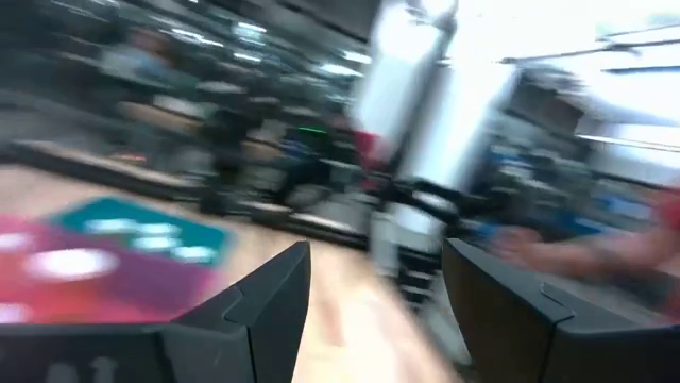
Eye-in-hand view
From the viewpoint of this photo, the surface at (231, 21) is 3.34 metres away.
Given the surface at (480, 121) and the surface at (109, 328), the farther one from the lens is the surface at (480, 121).
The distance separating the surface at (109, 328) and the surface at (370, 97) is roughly 3.77 metres.
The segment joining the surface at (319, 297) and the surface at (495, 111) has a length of 3.62 metres.
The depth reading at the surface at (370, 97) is 3.65 metres.
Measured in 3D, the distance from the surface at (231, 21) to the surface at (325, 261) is 3.38 metres.
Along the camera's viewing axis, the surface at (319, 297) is 0.54 metres out.
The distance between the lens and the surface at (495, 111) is 3.60 metres.
